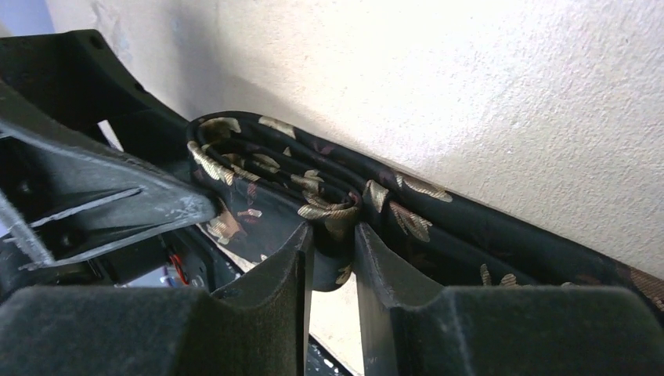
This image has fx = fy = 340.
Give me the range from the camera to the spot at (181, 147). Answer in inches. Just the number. 8
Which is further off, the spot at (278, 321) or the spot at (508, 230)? spot at (508, 230)
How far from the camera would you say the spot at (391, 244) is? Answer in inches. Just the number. 5
